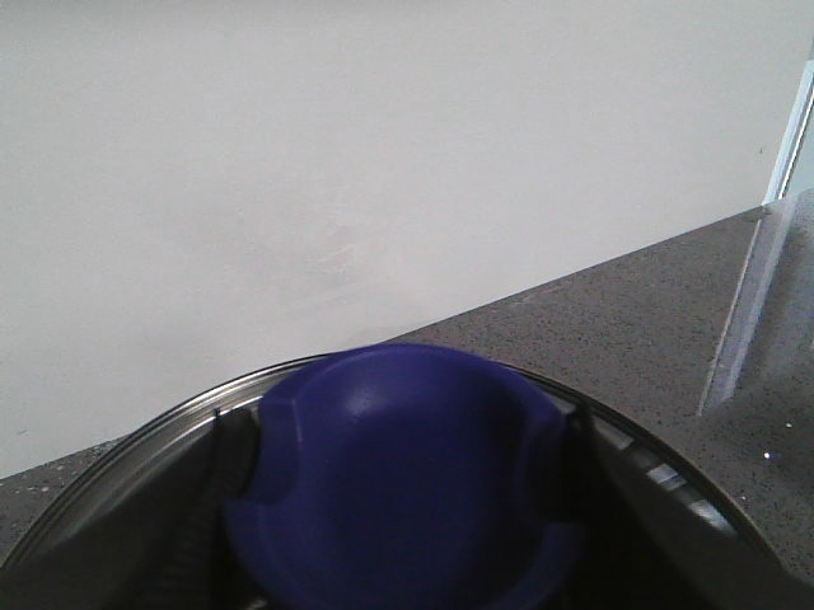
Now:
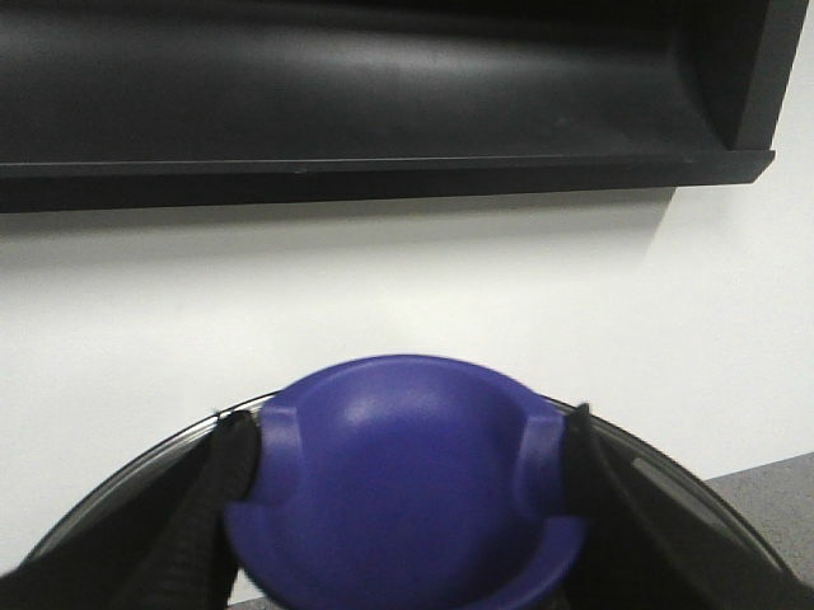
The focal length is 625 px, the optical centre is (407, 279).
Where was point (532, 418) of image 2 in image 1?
moved
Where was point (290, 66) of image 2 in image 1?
out of view
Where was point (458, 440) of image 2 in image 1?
moved
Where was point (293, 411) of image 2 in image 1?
moved
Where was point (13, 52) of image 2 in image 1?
out of view
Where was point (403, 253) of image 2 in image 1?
out of view
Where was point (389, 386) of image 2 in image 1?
moved
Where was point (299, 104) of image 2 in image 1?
out of view
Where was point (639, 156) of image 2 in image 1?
out of view
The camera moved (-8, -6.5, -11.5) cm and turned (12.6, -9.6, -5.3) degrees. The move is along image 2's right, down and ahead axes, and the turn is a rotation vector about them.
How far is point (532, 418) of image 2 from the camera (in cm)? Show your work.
In image 1: it moved, so can't triangulate
Estimated depth ≈ 11.2 cm
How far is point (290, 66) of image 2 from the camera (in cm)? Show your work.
In image 1: out of view, so can't triangulate
Estimated depth ≈ 32.2 cm
